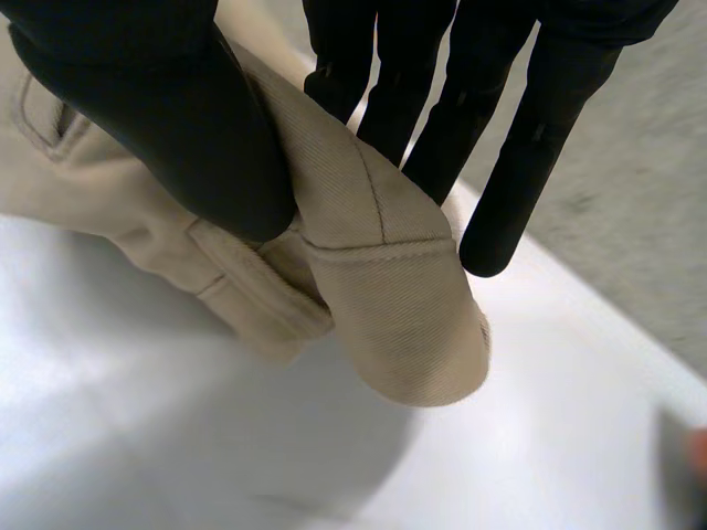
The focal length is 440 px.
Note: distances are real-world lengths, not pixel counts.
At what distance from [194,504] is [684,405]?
0.445m

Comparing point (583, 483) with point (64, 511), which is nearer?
point (64, 511)

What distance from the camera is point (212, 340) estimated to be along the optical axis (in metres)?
0.183

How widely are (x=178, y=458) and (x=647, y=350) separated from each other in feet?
1.645

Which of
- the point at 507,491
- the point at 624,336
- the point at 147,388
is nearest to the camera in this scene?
the point at 147,388

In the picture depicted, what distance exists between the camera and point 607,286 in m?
0.538

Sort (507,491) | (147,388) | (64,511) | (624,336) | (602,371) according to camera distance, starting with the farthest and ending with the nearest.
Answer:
1. (624,336)
2. (602,371)
3. (507,491)
4. (147,388)
5. (64,511)

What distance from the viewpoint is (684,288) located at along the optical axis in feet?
1.623

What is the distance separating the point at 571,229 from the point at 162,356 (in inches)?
20.66

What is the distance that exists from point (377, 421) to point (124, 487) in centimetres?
10.3

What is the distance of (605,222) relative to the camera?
20.69 inches

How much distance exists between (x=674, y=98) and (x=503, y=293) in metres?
0.314

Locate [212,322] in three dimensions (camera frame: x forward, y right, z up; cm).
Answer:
(19.0, -6.0, -2.7)

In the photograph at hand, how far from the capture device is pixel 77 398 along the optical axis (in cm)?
14.3

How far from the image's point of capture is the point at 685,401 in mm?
409

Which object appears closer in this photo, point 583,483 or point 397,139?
point 397,139

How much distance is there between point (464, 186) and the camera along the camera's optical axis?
60.7cm

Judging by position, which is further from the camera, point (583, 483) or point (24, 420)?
point (583, 483)

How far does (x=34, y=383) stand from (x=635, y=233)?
0.580 metres

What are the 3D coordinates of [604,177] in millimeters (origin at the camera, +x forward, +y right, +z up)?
(517, 306, 101)

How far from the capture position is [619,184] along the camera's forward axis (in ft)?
1.674

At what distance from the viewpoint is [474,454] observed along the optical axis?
0.208 meters

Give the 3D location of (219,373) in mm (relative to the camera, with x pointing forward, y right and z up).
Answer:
(174, -52, -45)
